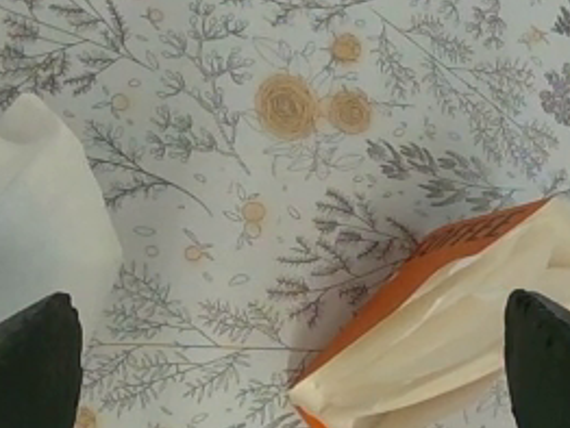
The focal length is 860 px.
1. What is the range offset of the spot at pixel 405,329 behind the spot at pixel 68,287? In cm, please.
Around 18.1cm
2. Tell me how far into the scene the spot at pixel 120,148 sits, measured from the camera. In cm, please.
Around 45.3cm
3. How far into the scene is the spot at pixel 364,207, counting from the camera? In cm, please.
Around 50.4cm
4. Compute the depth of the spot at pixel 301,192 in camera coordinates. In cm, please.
Around 49.0cm
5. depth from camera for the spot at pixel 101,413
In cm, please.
Around 43.0cm
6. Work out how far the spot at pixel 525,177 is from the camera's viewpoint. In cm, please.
Around 55.2cm
